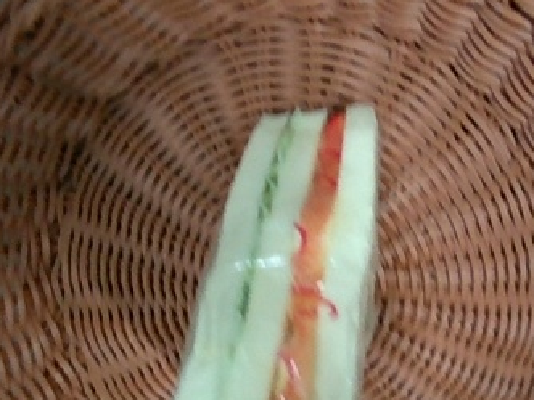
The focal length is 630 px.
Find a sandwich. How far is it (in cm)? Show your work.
Pixel: (277, 342)
Endpoints: (192, 331), (365, 346)
Apparent size = √((365 − 192)² + (346 − 331)²) = 174 px
Actual size ≈ 5.2 cm
Depth = focal length × actual size ÷ apparent size = 630 × 5.2 ÷ 174 = 18.8 cm
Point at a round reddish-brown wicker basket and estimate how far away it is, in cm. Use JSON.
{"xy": [523, 116], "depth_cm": 24.2}
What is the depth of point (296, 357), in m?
0.177
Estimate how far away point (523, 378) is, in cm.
26.6
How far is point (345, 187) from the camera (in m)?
0.212
